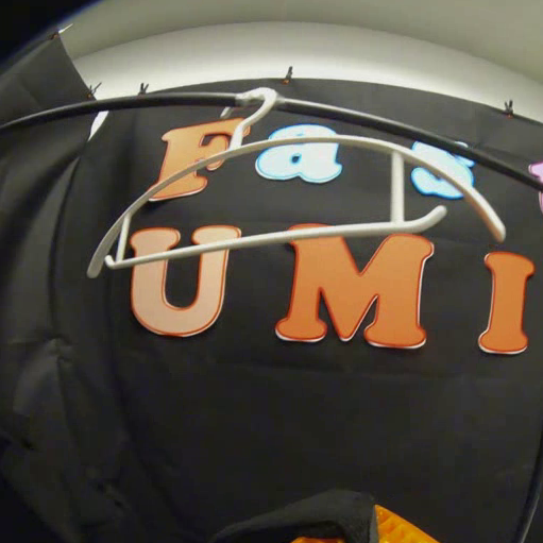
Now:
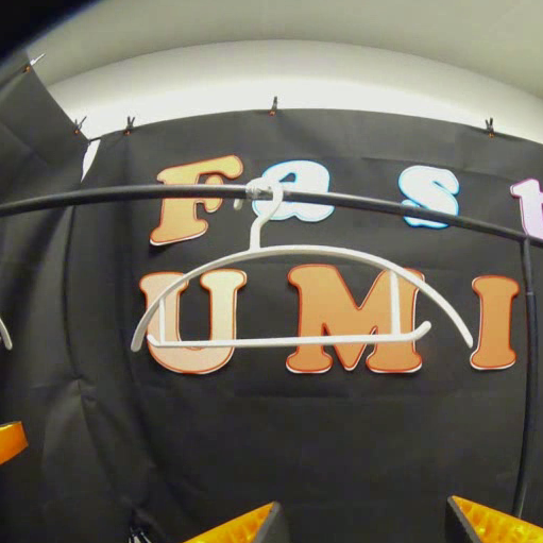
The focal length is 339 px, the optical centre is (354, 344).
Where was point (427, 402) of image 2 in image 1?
[429, 384]
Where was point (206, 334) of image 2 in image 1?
[193, 293]
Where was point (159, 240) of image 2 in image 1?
[156, 196]
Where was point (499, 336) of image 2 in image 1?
[511, 318]
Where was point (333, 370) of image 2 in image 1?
[327, 339]
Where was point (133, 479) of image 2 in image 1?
[105, 452]
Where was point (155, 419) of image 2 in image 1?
[132, 386]
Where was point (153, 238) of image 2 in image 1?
[150, 194]
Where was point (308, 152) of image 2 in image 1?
[319, 118]
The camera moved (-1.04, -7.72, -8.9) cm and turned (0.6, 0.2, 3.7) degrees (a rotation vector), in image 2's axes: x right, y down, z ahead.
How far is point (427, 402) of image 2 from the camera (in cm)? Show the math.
Same point in image 1: (429, 384)
Lens distortion: too large to triangulate
Estimated depth ≈ 97.5 cm
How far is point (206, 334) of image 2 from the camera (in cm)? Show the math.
Same point in image 1: (193, 293)
Lens distortion: too large to triangulate
Estimated depth ≈ 90.1 cm
